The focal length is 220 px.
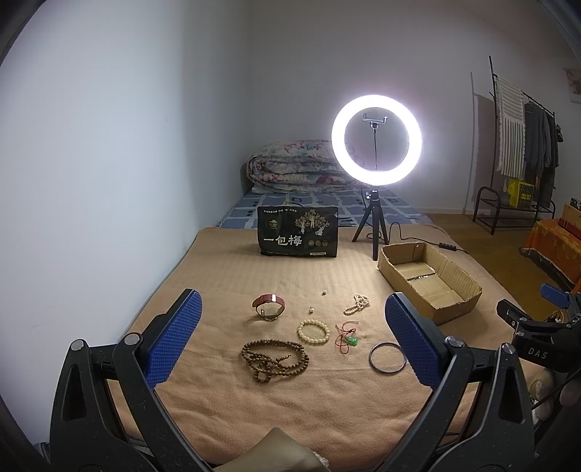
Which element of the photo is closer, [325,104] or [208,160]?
[208,160]

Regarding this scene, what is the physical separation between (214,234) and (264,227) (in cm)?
26.1

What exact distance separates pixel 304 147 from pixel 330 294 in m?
1.048

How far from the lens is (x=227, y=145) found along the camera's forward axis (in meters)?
1.093

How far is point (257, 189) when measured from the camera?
140.2 centimetres

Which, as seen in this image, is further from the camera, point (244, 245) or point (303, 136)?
point (303, 136)

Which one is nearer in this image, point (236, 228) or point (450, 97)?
point (236, 228)

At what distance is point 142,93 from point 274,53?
1465mm

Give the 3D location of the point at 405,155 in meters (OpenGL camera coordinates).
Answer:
(0.322, 0.208, -0.553)

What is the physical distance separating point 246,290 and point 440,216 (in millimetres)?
2086

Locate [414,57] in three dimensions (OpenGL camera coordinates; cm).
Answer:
(110.4, 153.7, -132.2)

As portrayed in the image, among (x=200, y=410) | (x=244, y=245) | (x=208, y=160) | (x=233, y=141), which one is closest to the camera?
(x=200, y=410)

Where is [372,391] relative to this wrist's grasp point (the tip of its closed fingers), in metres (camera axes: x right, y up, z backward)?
(0.126, -0.218, -0.133)

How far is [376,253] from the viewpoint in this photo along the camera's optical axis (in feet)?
2.107

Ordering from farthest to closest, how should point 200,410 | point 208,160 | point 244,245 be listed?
point 208,160 → point 244,245 → point 200,410

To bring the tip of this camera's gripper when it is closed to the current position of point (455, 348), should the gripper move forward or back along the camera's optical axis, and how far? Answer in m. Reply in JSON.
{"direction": "back", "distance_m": 0.073}

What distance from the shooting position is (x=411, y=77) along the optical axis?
1.413 meters

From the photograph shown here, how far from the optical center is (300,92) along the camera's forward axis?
1.520m

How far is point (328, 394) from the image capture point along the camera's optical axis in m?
0.270

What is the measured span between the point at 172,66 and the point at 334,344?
860 mm

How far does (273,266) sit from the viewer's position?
2.017ft

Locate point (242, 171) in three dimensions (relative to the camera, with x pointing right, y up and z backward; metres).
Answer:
(-0.322, 0.378, -1.400)

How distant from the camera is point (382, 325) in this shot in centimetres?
39.2

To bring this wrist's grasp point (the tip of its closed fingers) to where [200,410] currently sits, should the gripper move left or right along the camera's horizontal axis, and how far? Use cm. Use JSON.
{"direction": "left", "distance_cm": 13.7}

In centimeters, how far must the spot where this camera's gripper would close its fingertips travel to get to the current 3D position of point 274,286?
41.7

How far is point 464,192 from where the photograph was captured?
5.994 ft

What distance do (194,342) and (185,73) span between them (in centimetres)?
81.4
